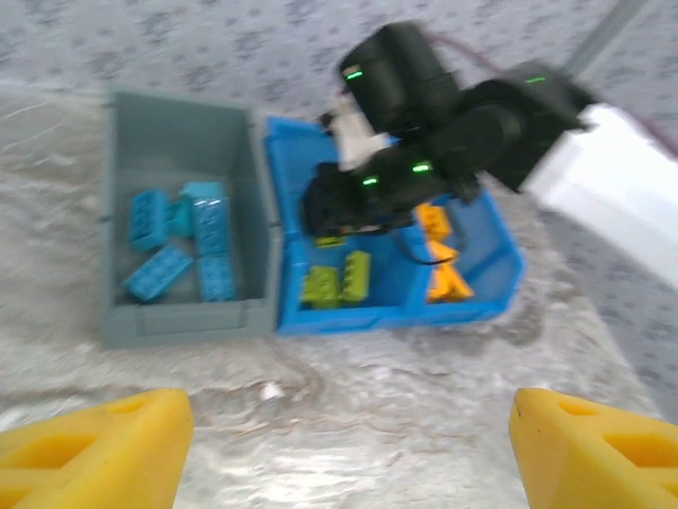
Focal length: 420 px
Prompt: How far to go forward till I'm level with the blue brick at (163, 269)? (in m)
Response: 0.308 m

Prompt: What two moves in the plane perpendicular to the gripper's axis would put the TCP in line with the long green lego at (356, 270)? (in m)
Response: right by 0.009 m and down by 0.165 m

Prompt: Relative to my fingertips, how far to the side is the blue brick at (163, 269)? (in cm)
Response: left by 19.1 cm

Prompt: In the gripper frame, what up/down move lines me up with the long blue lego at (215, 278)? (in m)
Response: down by 0.141 m

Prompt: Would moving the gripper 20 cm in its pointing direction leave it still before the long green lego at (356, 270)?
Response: yes

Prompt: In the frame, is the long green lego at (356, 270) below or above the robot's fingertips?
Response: above

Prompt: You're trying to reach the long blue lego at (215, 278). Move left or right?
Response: left

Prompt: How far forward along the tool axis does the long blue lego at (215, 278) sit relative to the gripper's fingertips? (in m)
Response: 0.318 m

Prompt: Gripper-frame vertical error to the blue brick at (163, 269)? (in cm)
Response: down by 12.6 cm

